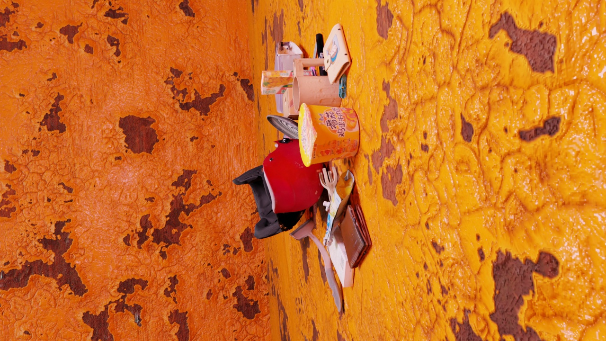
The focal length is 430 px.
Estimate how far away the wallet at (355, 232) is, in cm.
95.4
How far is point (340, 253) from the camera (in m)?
1.067
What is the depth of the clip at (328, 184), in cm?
110.4
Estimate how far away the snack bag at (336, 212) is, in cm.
101.9
